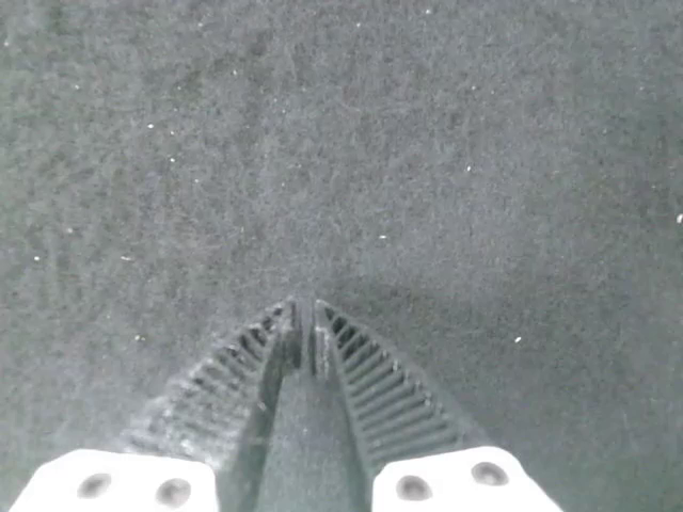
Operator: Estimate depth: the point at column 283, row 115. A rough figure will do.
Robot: around 0.14 metres
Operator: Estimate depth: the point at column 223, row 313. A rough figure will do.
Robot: around 0.14 metres
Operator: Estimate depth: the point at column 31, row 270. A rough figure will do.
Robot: around 0.14 metres
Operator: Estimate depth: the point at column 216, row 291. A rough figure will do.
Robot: around 0.14 metres
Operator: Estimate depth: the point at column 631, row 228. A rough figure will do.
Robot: around 0.14 metres
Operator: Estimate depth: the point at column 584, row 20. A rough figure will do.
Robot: around 0.14 metres
